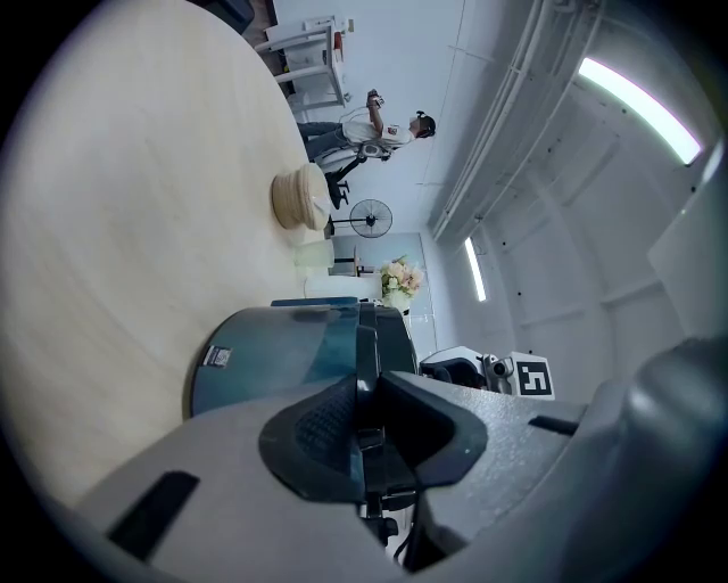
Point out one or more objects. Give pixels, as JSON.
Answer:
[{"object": "thin black side handle", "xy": [367, 376]}]

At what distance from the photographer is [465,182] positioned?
2527 mm

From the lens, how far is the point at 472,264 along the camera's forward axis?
2.90 metres

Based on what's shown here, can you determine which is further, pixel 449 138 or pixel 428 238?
pixel 428 238

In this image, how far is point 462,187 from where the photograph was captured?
105.30 inches

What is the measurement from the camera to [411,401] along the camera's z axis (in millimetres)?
73

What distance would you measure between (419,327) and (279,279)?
3754 mm

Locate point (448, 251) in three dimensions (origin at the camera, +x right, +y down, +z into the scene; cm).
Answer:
(225.3, -100.3, 428.7)

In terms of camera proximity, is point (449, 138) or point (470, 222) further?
point (470, 222)

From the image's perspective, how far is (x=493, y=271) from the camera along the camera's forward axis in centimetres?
323.6

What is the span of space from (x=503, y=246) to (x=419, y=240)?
81.73 inches

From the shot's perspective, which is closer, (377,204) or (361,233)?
(377,204)

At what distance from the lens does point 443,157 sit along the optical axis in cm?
261.7

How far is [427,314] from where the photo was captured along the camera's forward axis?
12.442ft

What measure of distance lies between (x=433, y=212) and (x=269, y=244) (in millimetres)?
4628

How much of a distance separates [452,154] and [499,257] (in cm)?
226.1

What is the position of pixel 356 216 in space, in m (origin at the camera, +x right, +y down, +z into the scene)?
(-0.157, -1.356, 3.106)

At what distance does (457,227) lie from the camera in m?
4.13
